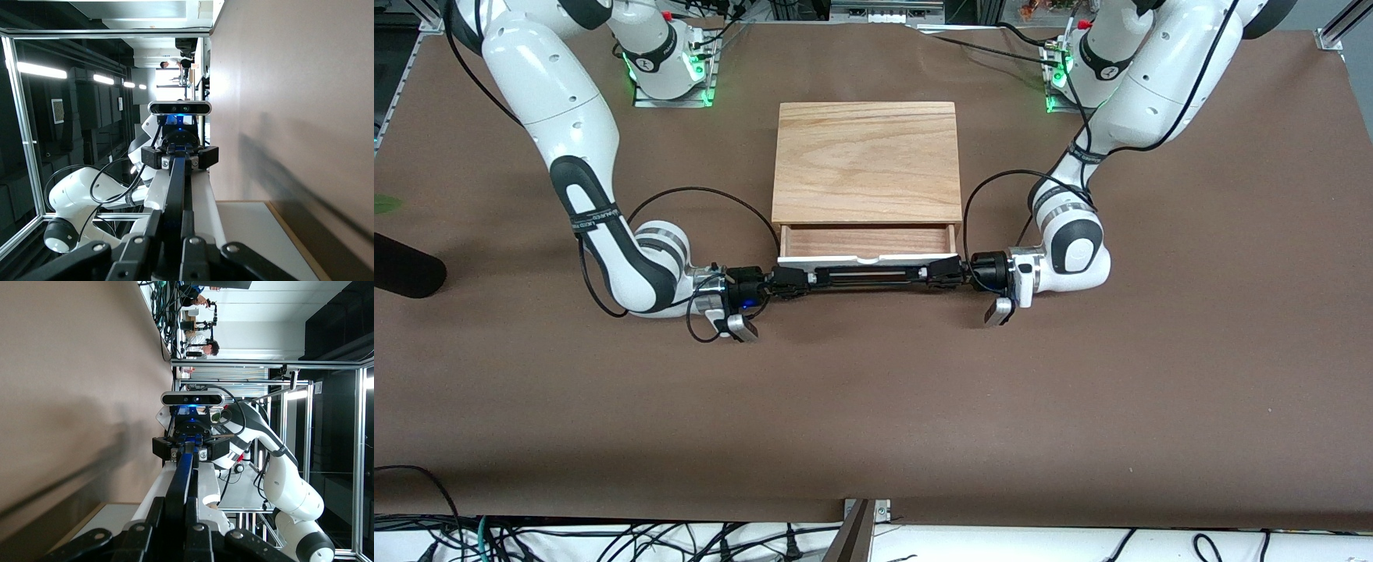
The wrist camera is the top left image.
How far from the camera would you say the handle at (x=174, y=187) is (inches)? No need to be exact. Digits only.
7

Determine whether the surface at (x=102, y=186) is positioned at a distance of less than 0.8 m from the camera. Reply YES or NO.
YES

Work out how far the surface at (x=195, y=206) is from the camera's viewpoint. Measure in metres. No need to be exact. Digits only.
0.21

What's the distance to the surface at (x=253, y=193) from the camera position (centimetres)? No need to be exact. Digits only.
50

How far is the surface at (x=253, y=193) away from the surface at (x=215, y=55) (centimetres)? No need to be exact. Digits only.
82

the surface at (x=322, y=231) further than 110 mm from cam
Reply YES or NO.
YES

